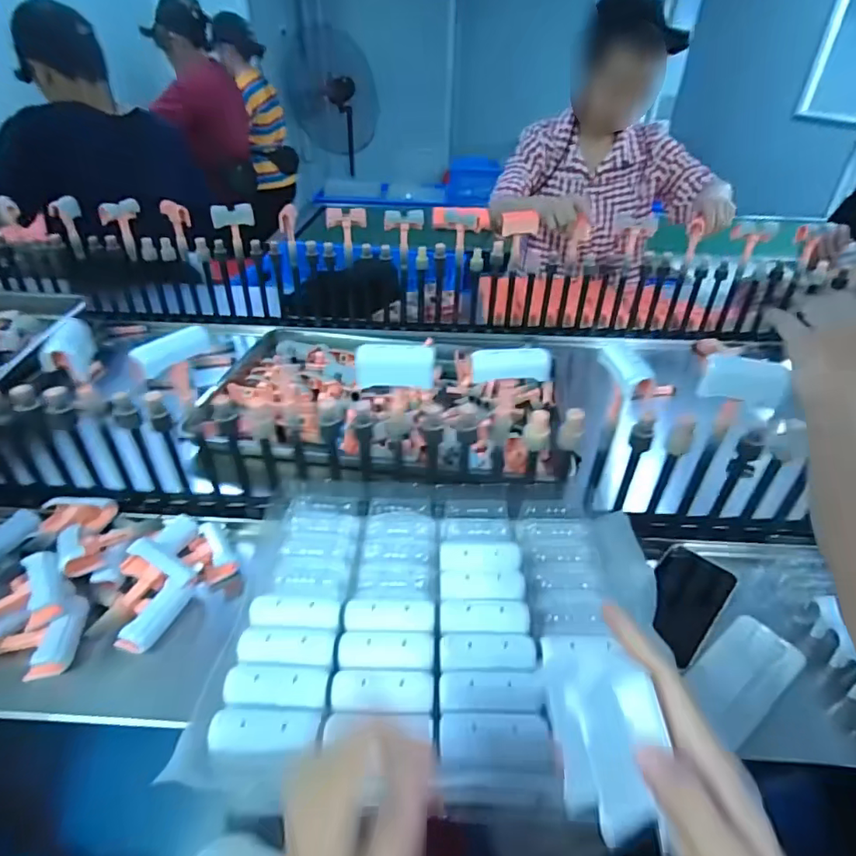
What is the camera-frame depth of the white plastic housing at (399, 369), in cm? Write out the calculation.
Edge pixels: (354, 365), (435, 366)
Actual size across the view ~ 8.0 cm
Size in pixels = sqrt((435 - 354)**2 + (366 - 365)**2) = 81 px
Focal length ~ 510 px
Depth = focal length * actual size / size in pixels = 510 * 8.0 / 81 = 50.4 cm
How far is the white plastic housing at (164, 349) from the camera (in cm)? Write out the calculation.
Edge pixels: (137, 367), (208, 332)
Actual size across the view ~ 8.0 cm
Size in pixels = sqrt((208 - 137)**2 + (367 - 332)**2) = 79 px
Depth = focal length * actual size / size in pixels = 510 * 8.0 / 79 = 51.6 cm
